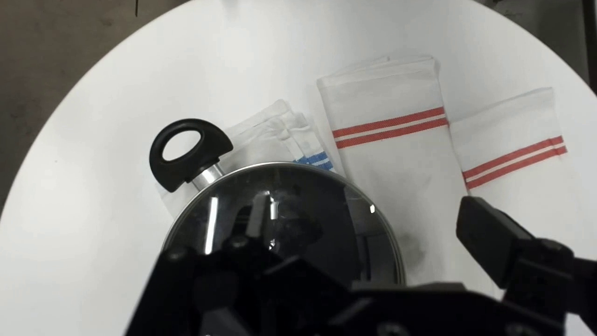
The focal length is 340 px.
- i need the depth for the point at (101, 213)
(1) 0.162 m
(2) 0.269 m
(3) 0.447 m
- (3) 0.447 m
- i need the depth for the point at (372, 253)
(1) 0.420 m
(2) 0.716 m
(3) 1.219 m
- (1) 0.420 m
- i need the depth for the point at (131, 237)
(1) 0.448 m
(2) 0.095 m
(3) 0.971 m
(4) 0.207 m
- (1) 0.448 m
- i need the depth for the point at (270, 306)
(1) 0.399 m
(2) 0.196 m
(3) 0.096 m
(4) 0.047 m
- (3) 0.096 m
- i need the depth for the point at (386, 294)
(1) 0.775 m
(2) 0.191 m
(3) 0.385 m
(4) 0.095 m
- (4) 0.095 m
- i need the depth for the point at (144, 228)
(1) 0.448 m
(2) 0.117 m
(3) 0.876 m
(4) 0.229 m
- (1) 0.448 m
